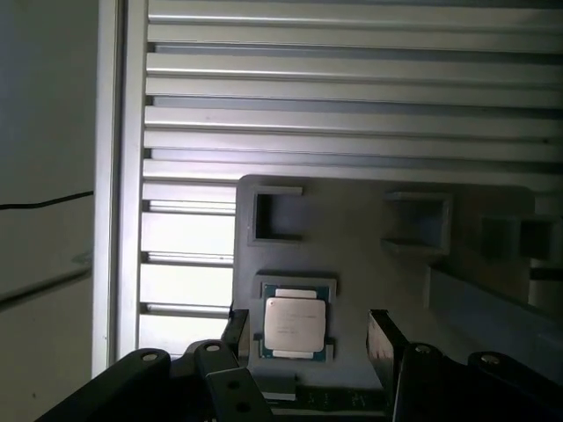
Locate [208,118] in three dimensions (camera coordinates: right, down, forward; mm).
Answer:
(-55, -73, 261)

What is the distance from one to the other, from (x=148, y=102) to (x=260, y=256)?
0.145 m

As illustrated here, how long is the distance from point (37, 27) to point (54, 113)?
0.281 meters

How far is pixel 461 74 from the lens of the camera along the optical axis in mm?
255

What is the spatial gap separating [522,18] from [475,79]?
2.16 inches

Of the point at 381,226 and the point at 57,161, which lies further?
the point at 57,161

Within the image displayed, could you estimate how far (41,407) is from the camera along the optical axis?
1.163 meters

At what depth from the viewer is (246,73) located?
10.23 inches

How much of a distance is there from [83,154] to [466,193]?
46.28 inches

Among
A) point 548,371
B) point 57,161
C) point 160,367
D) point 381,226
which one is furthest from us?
point 57,161

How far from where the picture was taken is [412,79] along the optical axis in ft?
0.841

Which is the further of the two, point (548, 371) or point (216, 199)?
point (216, 199)

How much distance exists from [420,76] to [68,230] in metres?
1.192

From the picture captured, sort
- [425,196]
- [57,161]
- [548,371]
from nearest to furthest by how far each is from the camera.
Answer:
[548,371] < [425,196] < [57,161]

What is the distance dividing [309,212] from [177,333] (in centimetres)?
13.8

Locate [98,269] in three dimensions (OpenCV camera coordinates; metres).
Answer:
(-0.141, 0.042, 0.265)

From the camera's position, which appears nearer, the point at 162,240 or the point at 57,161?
the point at 162,240

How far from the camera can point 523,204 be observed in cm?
25.3

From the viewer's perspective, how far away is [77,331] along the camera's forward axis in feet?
3.728

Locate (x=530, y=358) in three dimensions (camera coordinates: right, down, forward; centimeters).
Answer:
(10.0, 5.8, 13.9)

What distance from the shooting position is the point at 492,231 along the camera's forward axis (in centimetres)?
23.8

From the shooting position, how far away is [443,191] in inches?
9.97

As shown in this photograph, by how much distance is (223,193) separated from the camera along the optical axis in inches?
10.36
